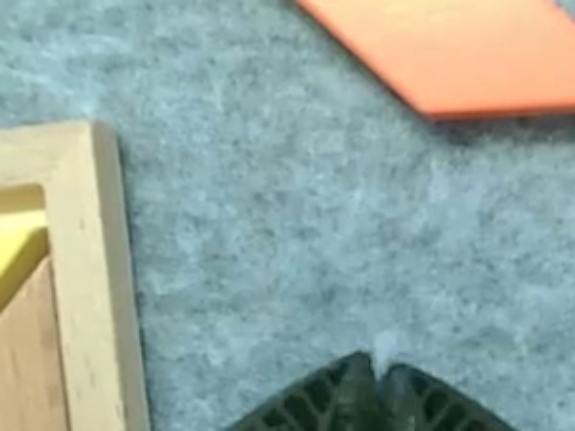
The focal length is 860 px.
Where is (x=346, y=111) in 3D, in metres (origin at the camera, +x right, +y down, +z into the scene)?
(0.010, -0.017, 0.142)

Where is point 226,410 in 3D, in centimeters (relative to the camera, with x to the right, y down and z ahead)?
(-1.0, 3.3, 15.0)

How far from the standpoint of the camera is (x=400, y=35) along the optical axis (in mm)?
130

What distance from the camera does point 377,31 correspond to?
13.1 centimetres

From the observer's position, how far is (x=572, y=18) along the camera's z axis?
0.433 feet

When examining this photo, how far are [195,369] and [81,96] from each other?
0.050 m

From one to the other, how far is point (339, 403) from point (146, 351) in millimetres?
49

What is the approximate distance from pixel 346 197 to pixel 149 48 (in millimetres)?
42

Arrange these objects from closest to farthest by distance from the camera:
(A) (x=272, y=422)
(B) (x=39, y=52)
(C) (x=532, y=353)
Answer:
(A) (x=272, y=422)
(C) (x=532, y=353)
(B) (x=39, y=52)

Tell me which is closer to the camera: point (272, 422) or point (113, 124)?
point (272, 422)

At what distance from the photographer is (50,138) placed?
147 mm

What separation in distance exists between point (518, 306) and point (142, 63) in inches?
2.95

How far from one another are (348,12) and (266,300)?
49 millimetres

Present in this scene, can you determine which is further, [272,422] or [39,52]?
[39,52]

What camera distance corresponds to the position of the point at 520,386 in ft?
0.443

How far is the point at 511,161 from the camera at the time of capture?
135 mm

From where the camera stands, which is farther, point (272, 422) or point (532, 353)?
point (532, 353)

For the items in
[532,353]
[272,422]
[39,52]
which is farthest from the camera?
[39,52]

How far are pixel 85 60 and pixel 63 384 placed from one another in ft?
0.178

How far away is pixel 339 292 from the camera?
14.3 centimetres

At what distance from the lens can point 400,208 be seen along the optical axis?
0.458 ft

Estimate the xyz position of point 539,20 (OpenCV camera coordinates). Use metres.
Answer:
(0.037, -0.029, 0.124)

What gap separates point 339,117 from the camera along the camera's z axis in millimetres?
142
